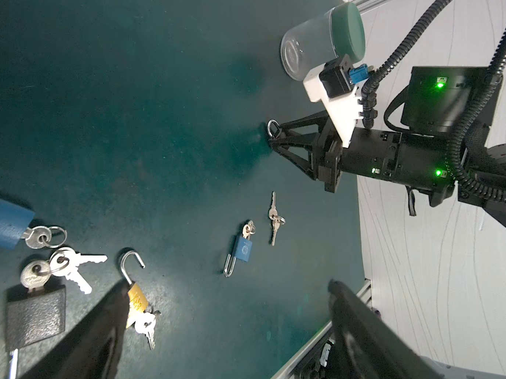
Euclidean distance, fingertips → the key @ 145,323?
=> 0.168m
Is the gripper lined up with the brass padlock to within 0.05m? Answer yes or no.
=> no
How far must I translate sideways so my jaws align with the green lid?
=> 0.168m right
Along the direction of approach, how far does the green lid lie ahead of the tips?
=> 0.321m
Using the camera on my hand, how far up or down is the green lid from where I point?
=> 0.095m up
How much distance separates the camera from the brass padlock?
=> 0.210m
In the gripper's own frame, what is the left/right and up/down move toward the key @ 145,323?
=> 0.071m left / 0.133m down
